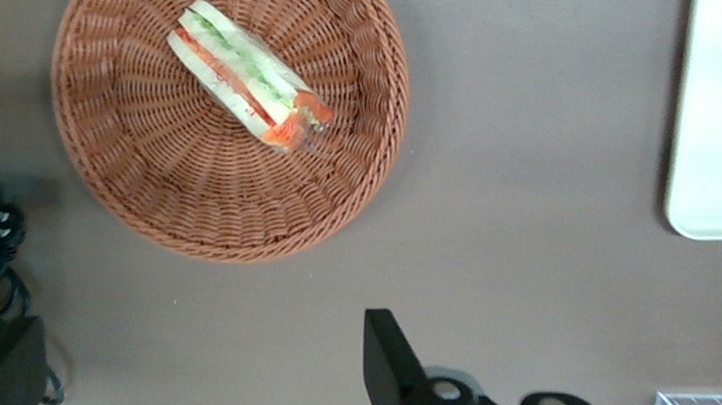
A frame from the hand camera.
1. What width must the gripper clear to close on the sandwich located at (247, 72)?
Somewhere near 5.1 cm.
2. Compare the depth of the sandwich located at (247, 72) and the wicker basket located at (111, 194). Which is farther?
The wicker basket is more distant.
